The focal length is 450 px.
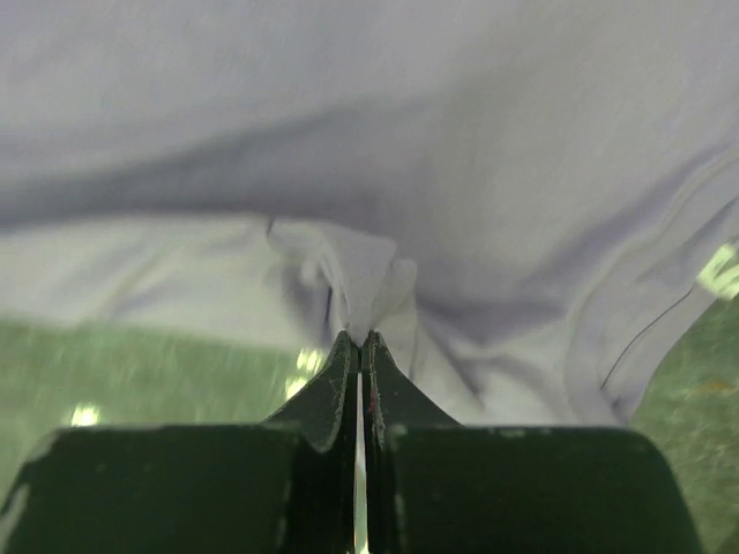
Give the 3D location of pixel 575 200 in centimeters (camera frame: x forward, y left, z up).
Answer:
(23.5, -10.9, 4.1)

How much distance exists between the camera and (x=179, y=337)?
234 mm

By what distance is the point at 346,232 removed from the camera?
22.3cm

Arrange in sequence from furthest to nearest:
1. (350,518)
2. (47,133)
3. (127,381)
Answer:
(127,381) → (47,133) → (350,518)

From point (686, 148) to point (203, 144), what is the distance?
0.794 feet

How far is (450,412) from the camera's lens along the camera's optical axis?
0.851 ft

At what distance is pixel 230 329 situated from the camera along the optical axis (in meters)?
0.232

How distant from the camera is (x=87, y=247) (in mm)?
211

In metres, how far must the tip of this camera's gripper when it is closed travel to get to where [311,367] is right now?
0.107

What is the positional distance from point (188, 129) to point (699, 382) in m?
0.332

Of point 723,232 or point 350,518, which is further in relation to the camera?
point 723,232

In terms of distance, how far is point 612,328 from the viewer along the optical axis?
0.263 m

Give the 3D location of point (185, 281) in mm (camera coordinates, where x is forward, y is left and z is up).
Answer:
(221, 89, -2)

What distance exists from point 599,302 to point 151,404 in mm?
257

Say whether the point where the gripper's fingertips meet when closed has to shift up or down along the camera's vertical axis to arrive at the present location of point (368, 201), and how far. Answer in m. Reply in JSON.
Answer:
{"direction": "up", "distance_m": 0.058}

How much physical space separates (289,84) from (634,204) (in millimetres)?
188

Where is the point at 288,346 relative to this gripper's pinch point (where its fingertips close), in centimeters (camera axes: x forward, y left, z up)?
(9.1, 4.0, -1.6)

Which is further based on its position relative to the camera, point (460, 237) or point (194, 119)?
point (460, 237)

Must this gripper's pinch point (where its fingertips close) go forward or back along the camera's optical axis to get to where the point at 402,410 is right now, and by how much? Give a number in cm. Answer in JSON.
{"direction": "back", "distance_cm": 6.5}

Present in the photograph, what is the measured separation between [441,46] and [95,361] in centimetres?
23.2

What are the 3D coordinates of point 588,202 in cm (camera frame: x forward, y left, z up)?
(23.6, -11.6, 4.0)

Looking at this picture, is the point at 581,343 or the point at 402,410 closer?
the point at 402,410

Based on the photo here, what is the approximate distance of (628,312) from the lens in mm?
260

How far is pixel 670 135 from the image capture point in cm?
22.9

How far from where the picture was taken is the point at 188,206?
213 mm

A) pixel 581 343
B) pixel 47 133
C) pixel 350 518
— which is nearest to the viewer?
pixel 350 518

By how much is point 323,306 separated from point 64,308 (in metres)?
0.127
